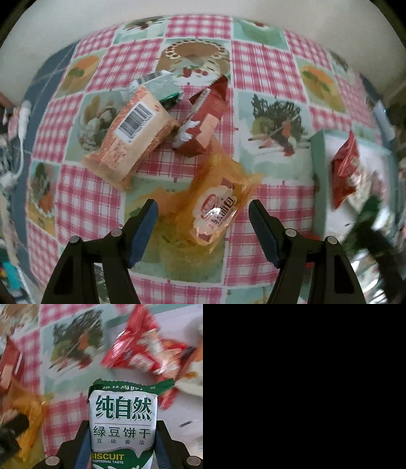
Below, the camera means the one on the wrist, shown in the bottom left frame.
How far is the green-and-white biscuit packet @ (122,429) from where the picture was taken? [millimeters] approx. 107 millimeters
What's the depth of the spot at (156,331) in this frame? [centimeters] approx. 16 centimeters
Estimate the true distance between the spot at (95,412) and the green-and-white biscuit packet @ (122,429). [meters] approx. 0.02 meters
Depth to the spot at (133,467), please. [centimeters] approx. 11 centimeters
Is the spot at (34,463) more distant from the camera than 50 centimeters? no
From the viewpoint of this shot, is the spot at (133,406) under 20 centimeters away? yes
